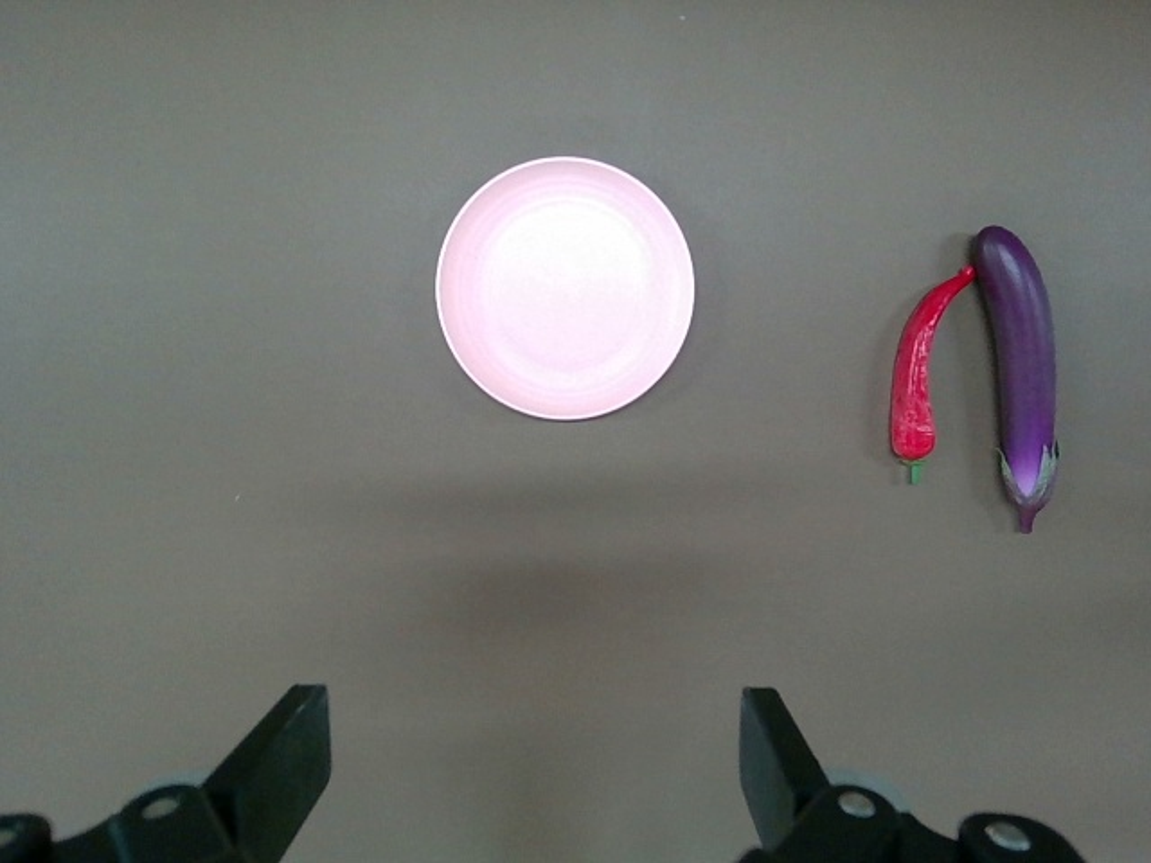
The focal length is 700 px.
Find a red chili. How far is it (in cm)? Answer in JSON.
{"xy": [912, 423], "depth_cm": 56.3}
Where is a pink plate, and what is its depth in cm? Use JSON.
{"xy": [565, 283], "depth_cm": 54.7}
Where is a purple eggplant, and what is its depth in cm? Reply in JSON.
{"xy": [1017, 304], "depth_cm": 54.0}
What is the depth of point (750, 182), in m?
0.54
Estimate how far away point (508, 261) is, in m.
0.54
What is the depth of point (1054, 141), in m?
0.54
